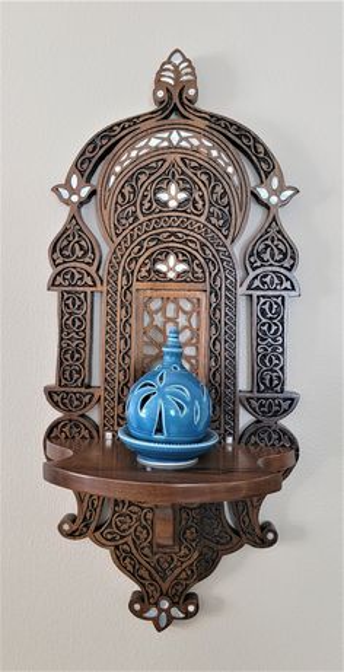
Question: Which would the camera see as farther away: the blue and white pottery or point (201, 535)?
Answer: Point (201, 535).

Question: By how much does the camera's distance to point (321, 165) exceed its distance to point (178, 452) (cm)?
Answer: 16.0 centimetres.

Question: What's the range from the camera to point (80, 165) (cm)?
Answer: 85.7 centimetres.

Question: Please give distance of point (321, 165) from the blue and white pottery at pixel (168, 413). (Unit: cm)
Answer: 39.6 centimetres.

